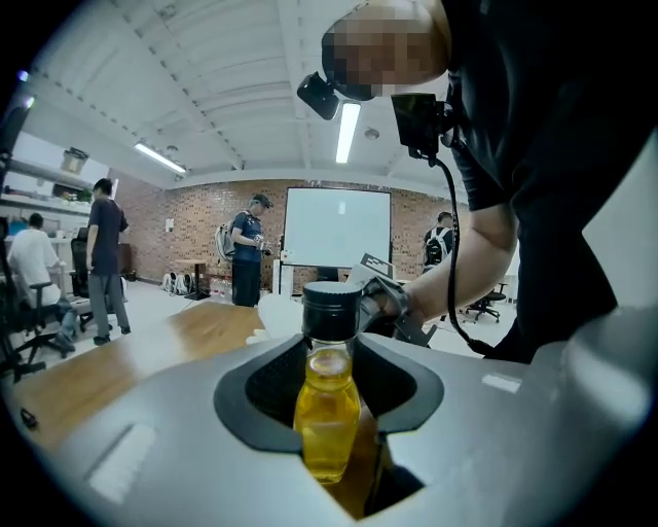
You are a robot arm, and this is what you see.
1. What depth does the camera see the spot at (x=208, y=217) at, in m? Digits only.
2.81
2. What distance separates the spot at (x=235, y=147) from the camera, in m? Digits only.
2.36
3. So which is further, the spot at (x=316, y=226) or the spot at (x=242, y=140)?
spot at (x=242, y=140)
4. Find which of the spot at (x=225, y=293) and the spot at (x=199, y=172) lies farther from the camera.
spot at (x=199, y=172)
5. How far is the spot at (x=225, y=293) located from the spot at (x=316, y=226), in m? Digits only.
2.09
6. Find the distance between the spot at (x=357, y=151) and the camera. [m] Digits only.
2.62
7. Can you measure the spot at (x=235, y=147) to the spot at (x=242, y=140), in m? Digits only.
0.29
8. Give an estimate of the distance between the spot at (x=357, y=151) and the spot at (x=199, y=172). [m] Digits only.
3.65
